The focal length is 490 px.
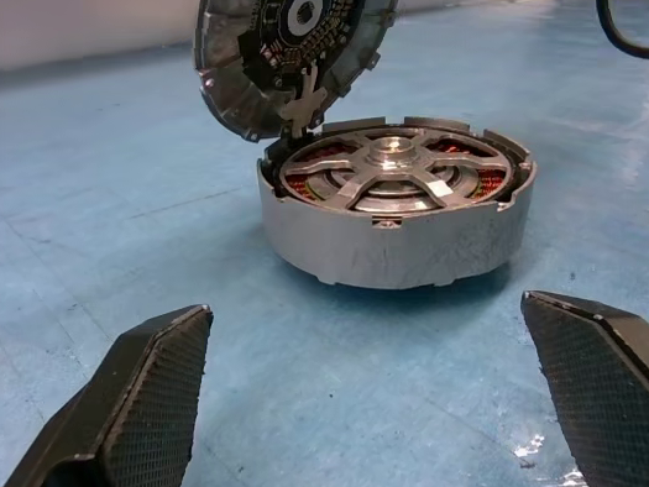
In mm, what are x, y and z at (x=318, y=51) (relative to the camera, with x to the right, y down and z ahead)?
(-2, -70, 179)

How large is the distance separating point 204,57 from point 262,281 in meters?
0.074

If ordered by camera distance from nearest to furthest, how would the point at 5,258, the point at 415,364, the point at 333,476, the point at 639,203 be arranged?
the point at 333,476 → the point at 415,364 → the point at 5,258 → the point at 639,203

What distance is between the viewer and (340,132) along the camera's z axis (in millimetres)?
199

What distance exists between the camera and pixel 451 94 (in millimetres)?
362

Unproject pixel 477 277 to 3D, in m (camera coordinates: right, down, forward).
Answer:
(0.052, 0.012, 0.166)

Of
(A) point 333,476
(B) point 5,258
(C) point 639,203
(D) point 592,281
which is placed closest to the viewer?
(A) point 333,476

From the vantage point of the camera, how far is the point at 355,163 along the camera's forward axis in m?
0.170

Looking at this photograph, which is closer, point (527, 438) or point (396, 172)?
point (527, 438)

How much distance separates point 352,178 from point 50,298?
4.34 inches

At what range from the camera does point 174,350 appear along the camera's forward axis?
87mm

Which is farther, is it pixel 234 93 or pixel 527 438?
pixel 234 93

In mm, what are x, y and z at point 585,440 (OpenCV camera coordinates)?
(45, 34, 82)

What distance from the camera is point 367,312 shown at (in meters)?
0.152

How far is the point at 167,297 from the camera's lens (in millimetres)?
160

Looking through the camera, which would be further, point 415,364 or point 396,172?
point 396,172

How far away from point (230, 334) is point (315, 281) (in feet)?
0.118

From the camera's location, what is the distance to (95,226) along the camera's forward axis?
203mm

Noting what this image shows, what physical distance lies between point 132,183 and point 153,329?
0.572 ft

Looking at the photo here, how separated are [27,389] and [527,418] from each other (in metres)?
0.131

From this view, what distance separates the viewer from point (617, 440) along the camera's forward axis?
7.3 cm

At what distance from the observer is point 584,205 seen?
20.6cm

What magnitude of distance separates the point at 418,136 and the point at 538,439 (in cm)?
11.9
